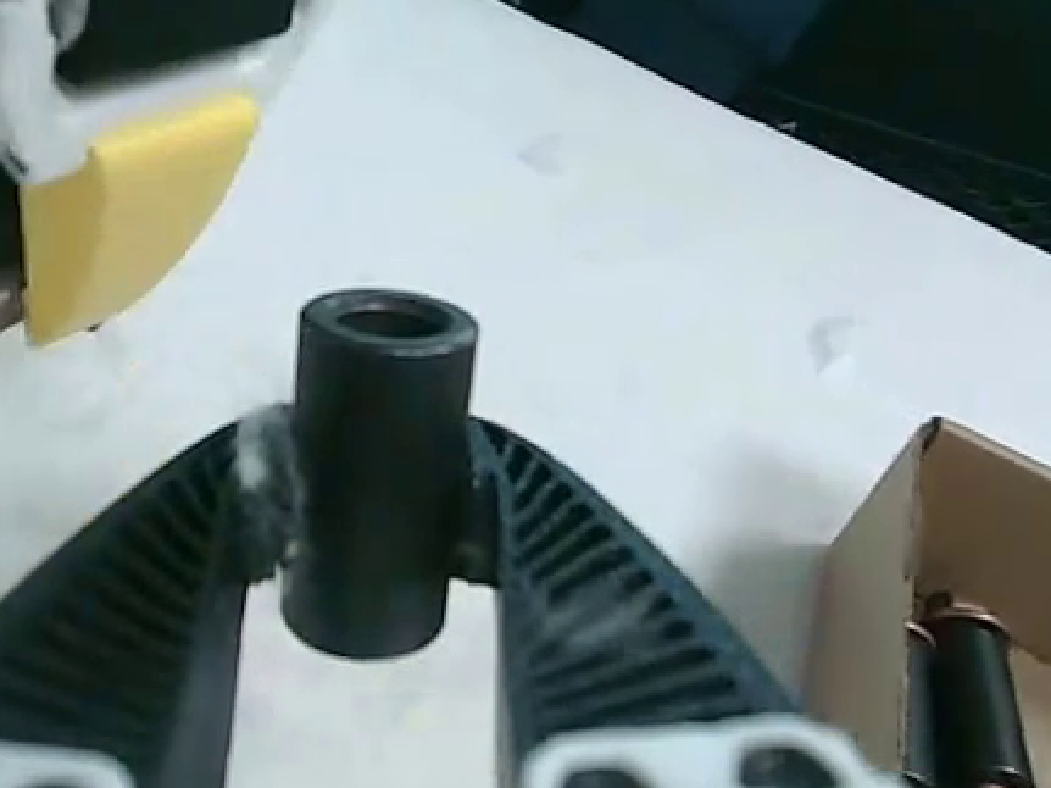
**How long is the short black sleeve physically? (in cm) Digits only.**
4.2

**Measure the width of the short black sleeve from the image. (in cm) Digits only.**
2.0

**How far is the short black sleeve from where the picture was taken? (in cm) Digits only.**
11.7

